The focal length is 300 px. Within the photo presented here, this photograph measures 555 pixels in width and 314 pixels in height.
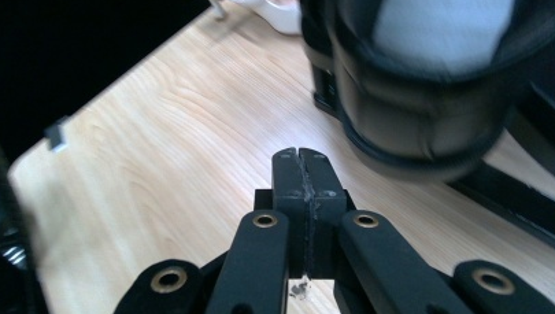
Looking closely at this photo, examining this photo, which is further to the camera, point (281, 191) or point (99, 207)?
point (99, 207)

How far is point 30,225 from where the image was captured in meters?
0.34

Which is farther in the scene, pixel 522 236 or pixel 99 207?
pixel 99 207

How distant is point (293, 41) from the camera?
1.240 ft

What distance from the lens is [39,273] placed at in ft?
1.00

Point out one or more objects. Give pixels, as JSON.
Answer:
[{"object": "shoe", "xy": [422, 96]}]

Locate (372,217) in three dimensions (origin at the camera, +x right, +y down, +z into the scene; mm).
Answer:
(24, 15, 76)

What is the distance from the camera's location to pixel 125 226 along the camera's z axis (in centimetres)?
30.5

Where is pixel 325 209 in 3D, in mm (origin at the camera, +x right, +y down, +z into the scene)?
(13, 14, 81)

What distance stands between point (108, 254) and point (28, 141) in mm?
283

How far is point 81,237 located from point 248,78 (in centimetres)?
25.8

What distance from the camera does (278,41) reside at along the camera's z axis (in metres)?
0.39

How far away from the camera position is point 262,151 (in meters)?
0.31

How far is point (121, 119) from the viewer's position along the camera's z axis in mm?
386

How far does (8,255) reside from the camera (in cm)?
31.0

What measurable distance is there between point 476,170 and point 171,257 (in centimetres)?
27.3

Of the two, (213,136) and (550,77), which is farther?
(213,136)

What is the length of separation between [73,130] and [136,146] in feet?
0.39
